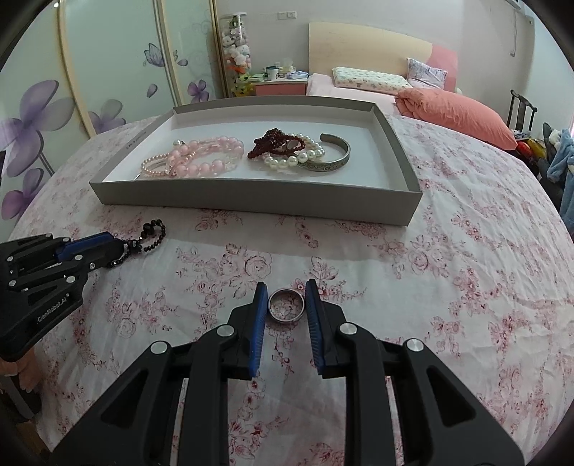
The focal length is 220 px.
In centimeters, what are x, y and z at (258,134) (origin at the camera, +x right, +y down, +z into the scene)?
(-3.5, -12.2, 25.6)

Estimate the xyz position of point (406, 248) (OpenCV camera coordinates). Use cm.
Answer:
(8.7, 1.2, 14.4)

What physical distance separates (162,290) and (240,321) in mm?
80

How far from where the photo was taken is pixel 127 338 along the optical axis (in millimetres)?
106

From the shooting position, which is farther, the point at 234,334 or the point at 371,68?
the point at 371,68

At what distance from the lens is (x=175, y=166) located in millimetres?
195

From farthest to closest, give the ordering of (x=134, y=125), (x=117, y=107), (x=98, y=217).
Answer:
(x=117, y=107)
(x=134, y=125)
(x=98, y=217)

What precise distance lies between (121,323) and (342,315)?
0.474 ft

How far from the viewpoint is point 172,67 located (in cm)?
105.1

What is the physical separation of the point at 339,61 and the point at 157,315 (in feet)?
7.228

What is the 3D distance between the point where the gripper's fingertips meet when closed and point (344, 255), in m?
0.045

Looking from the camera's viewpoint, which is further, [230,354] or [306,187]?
[306,187]

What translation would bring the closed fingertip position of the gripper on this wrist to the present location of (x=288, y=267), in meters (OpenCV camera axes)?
(0.000, -0.015, 0.011)

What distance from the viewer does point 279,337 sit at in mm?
112

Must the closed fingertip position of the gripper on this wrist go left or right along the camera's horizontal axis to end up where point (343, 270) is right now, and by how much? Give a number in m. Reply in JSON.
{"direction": "right", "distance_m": 0.035}

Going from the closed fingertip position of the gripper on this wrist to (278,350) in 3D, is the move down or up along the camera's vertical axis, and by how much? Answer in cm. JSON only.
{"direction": "down", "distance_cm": 2.6}

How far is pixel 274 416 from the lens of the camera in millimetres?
83

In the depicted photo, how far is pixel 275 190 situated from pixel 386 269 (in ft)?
0.299

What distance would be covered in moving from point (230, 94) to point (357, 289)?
2.381m

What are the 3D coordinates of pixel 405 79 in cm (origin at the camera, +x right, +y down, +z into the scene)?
(111.8, -144.6, 148.8)

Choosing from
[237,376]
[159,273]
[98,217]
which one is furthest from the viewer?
[98,217]

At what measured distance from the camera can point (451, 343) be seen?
9.5 cm

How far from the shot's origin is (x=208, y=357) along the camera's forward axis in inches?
2.38

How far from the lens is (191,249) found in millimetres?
152

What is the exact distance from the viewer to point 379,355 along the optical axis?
0.061 m

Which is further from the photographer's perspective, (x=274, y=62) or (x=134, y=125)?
(x=274, y=62)

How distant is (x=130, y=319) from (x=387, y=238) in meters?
0.192
